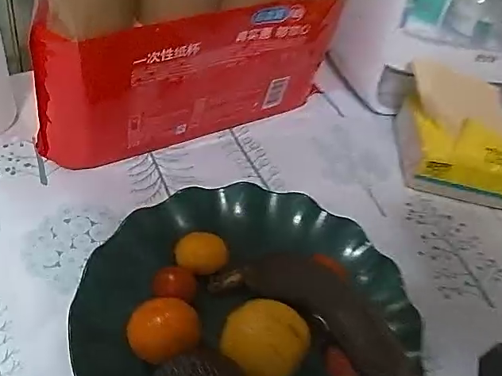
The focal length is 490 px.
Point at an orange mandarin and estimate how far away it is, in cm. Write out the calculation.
Location: (163, 329)
Opposite edges: (128, 343), (196, 312)
Size in pixels = √((196 − 128)² + (343 − 312)²) = 75 px
Actual size ≈ 4.7 cm
Distance from the camera = focal length × actual size / size in pixels = 490 × 4.7 / 75 = 30.7 cm
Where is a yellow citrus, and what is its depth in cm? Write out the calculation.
Location: (266, 343)
Opposite edges: (235, 308), (297, 372)
Size in pixels = √((297 − 235)² + (372 − 308)²) = 89 px
Actual size ≈ 5.4 cm
Distance from the camera = focal length × actual size / size in pixels = 490 × 5.4 / 89 = 29.7 cm
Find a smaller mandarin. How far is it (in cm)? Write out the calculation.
Location: (202, 252)
Opposite edges: (174, 253), (229, 253)
Size in pixels = 229 − 174 = 55 px
Actual size ≈ 3.9 cm
Distance from the camera = focal length × actual size / size in pixels = 490 × 3.9 / 55 = 34.7 cm
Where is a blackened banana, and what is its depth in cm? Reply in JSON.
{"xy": [345, 316], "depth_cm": 28.9}
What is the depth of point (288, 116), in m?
0.488
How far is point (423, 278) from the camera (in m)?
0.380
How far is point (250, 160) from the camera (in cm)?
44.3
